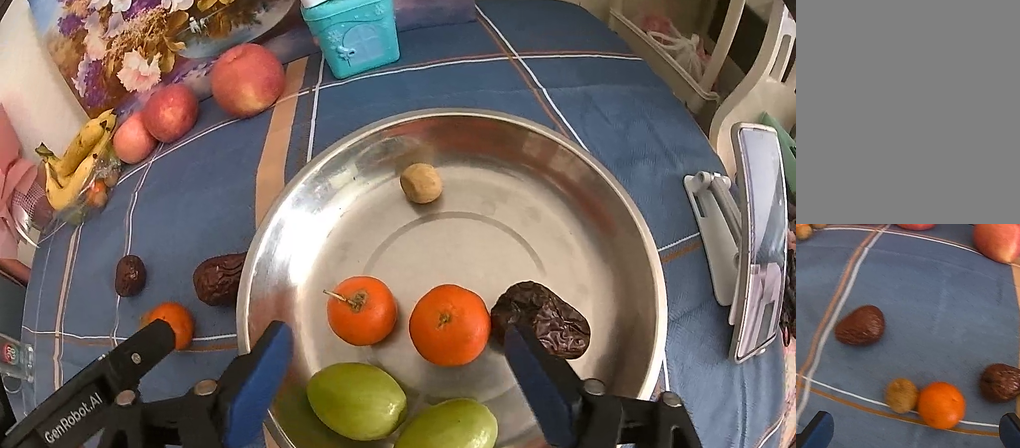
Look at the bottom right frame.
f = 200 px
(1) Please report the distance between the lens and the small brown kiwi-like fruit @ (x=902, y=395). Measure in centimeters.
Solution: 14.3cm
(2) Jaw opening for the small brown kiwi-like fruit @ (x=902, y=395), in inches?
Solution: 1.0in
